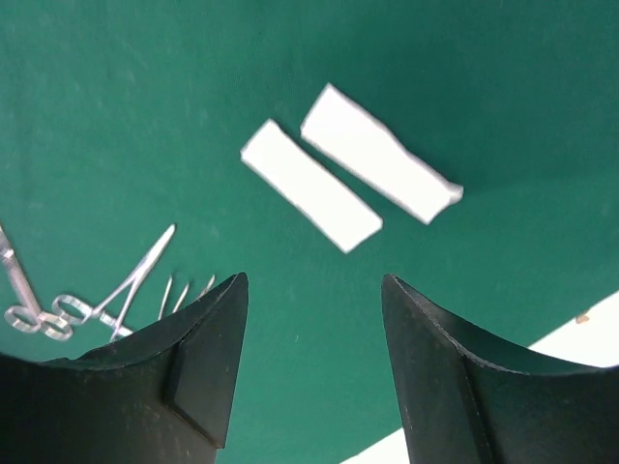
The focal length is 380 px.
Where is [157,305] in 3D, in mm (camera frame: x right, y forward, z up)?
(-110, 261, -47)

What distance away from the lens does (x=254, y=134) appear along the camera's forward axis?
0.164m

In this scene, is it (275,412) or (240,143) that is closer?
(240,143)

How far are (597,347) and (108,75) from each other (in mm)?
280

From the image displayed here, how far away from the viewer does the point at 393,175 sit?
0.536ft

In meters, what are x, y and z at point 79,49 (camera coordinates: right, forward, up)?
(-0.099, 0.156, 0.078)

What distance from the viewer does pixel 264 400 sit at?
0.315 m

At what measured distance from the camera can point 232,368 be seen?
0.122 m

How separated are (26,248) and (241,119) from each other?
0.194m

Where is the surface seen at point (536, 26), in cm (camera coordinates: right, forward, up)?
(7.0, 12.1, 6.8)

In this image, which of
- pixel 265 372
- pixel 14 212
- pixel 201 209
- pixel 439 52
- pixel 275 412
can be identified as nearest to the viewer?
pixel 439 52

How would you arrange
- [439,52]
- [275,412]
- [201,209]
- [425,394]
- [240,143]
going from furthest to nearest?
[275,412] → [201,209] → [240,143] → [439,52] → [425,394]

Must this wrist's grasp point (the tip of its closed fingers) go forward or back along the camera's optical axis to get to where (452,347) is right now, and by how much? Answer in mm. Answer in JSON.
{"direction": "back", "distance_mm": 71}

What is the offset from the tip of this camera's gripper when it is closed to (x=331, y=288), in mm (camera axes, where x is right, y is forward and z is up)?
(9, 65, -11)

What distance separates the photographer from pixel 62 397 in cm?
4.7

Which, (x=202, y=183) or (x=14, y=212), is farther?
(x=14, y=212)

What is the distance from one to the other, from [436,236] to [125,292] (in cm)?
20.7

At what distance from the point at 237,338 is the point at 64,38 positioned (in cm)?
14.2

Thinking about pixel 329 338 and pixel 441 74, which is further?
pixel 329 338

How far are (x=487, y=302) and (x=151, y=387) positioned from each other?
17.9 centimetres

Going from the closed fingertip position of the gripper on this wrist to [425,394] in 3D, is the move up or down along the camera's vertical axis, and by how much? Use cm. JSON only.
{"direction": "down", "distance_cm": 2.0}

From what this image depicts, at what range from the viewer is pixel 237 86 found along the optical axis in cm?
15.3

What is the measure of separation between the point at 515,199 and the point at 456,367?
0.370ft

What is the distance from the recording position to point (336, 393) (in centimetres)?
28.6

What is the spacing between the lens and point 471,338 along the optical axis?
0.084 meters

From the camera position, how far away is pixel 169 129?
171 millimetres

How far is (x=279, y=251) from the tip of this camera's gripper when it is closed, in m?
0.060
